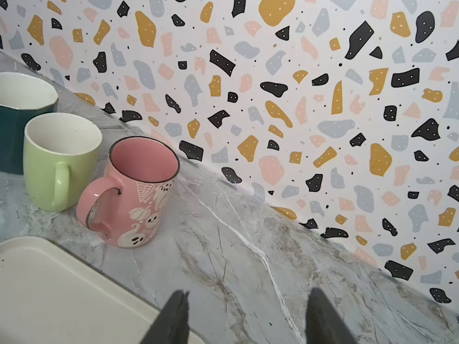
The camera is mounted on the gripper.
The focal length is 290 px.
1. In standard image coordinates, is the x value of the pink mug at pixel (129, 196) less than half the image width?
yes
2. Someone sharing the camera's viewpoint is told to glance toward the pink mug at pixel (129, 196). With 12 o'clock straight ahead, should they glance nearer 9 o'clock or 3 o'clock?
9 o'clock
